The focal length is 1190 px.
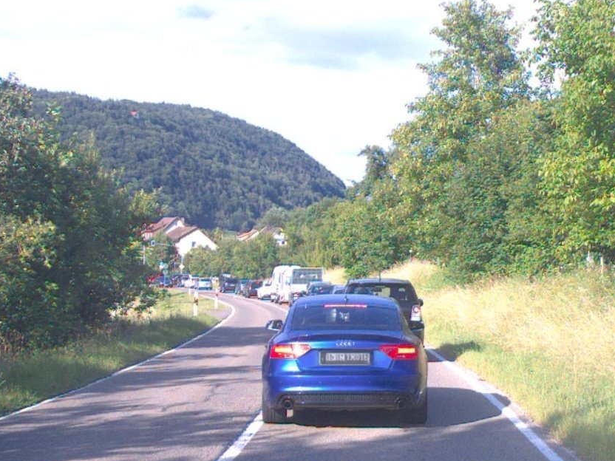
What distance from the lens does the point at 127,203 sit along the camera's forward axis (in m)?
33.6

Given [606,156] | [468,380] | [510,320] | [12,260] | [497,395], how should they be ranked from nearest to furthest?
[497,395] < [468,380] < [12,260] < [606,156] < [510,320]

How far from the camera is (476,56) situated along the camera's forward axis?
57.7 metres

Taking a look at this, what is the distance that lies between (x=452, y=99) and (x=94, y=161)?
29857mm

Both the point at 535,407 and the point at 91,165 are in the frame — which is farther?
the point at 91,165

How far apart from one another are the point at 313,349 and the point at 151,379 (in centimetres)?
779

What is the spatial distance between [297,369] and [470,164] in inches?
1557

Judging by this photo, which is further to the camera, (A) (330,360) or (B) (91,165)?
(B) (91,165)

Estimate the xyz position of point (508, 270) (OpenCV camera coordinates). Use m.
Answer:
(8.40, 1.56, 49.59)

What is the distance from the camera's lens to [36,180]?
26.3 m

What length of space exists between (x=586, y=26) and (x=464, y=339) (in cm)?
804

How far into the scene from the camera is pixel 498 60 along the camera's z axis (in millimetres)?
58906

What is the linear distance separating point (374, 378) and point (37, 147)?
53.4ft

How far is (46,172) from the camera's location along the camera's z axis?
87.3ft

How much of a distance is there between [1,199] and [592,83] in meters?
12.4

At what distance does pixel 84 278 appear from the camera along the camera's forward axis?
1033 inches

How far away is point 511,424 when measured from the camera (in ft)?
43.0

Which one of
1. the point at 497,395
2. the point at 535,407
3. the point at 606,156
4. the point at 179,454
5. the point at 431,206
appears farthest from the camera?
the point at 431,206

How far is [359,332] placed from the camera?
40.7 feet

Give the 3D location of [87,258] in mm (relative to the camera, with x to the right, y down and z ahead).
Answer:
(-4769, 615, 26984)

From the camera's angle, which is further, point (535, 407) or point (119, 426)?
point (535, 407)

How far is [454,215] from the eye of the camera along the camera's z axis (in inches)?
2054

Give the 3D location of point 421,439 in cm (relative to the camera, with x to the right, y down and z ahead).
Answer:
(113, 199, 1181)
